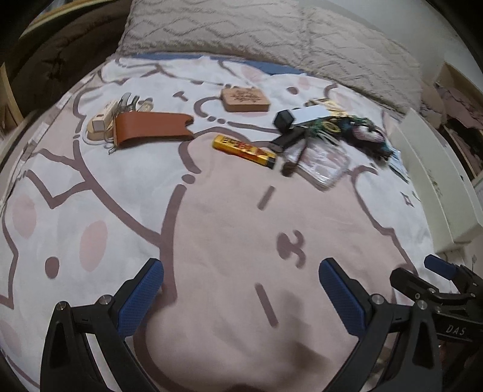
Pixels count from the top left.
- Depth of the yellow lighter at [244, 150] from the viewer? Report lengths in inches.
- About 8.4 in
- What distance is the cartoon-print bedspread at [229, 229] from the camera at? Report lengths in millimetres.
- About 167 mm
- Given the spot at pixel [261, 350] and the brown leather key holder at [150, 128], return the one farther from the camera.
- The brown leather key holder at [150, 128]
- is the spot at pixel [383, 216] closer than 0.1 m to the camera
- No
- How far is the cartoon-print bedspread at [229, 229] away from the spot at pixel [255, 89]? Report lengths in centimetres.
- About 27.8 cm
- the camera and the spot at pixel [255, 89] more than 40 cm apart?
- No
